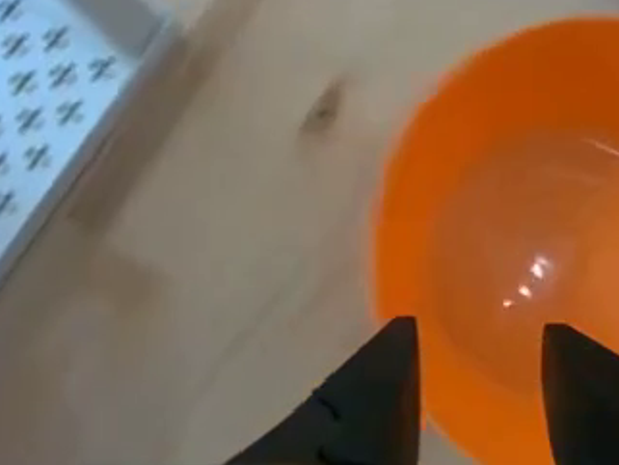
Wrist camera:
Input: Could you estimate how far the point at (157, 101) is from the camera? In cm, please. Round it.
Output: Roughly 20 centimetres
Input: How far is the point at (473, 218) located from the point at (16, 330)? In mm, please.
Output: Roughly 136 millimetres
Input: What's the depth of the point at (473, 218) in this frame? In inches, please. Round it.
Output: Roughly 7 inches
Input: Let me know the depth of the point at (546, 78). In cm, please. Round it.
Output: Roughly 16 centimetres
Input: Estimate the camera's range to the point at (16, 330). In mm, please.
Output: Roughly 197 millimetres
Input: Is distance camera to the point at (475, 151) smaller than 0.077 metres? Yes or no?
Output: No
